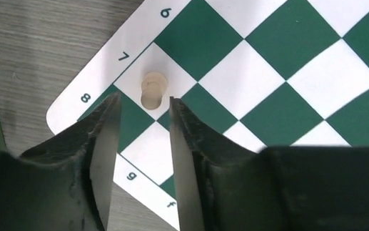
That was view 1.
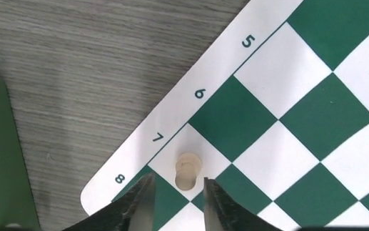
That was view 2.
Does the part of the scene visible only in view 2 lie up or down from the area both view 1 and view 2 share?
up
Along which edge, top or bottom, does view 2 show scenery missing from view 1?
top
